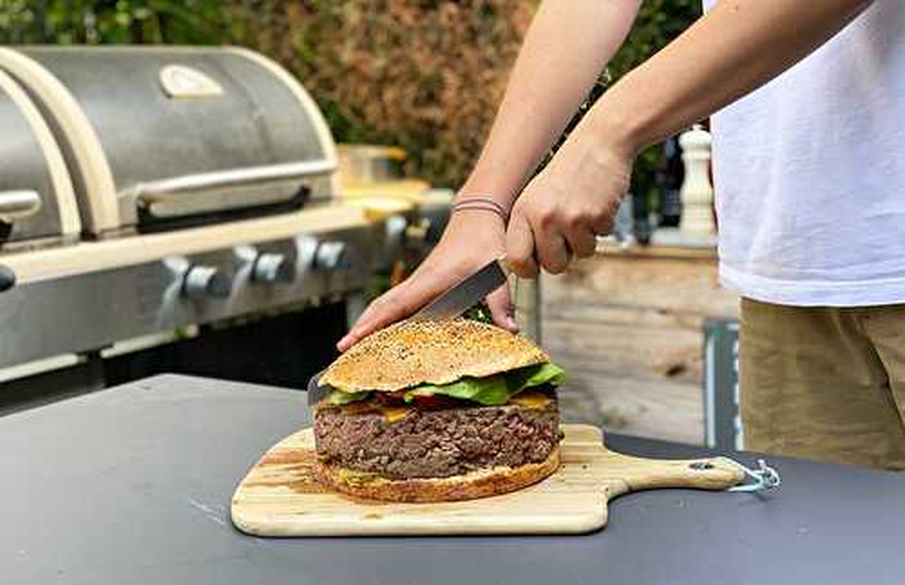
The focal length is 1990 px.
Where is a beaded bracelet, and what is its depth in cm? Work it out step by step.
Position in the image: (480, 207)
Edge pixels: (453, 203), (507, 210)
Size in pixels = sqrt((507 - 453)^2 + (210 - 203)^2) = 54 px
Real size: about 5.4 cm
Depth = focal length * real size / size in pixels = 1990 * 5.4 / 54 = 199.0 cm
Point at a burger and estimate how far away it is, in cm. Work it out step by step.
Position in the image: (438, 413)
Edge pixels: (315, 428), (556, 401)
Size in pixels = sqrt((556 - 315)^2 + (428 - 401)^2) = 243 px
Real size: about 21.7 cm
Depth = focal length * real size / size in pixels = 1990 * 21.7 / 243 = 177.7 cm
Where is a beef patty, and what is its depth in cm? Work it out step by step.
Position in the image: (437, 437)
Edge pixels: (315, 442), (558, 431)
Size in pixels = sqrt((558 - 315)^2 + (442 - 431)^2) = 243 px
Real size: about 21.6 cm
Depth = focal length * real size / size in pixels = 1990 * 21.6 / 243 = 176.9 cm
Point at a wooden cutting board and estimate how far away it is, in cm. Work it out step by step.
Position in the image: (496, 515)
Edge pixels: (232, 508), (743, 475)
Size in pixels = sqrt((743 - 232)^2 + (508 - 475)^2) = 512 px
Real size: about 44.7 cm
Depth = focal length * real size / size in pixels = 1990 * 44.7 / 512 = 173.7 cm
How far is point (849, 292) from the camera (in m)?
1.90
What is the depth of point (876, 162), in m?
1.87
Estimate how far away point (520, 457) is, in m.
1.78
